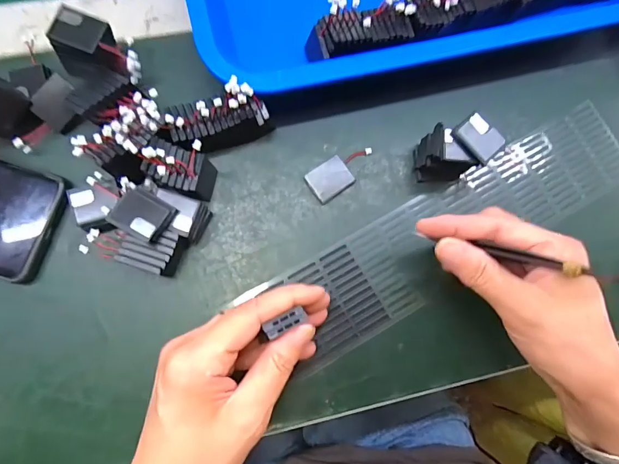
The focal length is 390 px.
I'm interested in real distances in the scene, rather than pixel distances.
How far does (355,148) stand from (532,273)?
0.148 meters

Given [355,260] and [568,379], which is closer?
[568,379]

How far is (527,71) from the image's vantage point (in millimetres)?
319

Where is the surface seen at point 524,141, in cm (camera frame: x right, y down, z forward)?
(17.3, -7.3, 31.0)

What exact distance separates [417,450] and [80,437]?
1.048 feet

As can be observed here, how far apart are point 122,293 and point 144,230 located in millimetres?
59

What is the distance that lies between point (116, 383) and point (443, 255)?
0.229 m

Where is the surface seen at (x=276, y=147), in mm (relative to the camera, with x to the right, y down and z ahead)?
(-25, -64, 298)

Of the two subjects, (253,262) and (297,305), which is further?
(253,262)

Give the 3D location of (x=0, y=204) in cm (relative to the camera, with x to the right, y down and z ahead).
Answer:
(-20.4, -1.8, 26.7)

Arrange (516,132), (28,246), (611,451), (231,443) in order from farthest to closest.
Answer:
(516,132) → (28,246) → (611,451) → (231,443)

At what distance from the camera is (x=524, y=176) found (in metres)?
0.305

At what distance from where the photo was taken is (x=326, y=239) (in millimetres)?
289

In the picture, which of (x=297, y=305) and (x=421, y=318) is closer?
(x=297, y=305)

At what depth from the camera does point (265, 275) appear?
28.0 cm

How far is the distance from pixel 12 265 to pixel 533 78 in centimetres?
41.0

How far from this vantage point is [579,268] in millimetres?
202

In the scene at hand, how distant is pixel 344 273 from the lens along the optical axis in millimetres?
287

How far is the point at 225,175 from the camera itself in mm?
293

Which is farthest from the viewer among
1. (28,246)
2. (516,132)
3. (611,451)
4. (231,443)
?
(516,132)

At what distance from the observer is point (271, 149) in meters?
0.298

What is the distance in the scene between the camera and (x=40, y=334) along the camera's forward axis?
27.4cm

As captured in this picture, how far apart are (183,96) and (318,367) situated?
229 millimetres
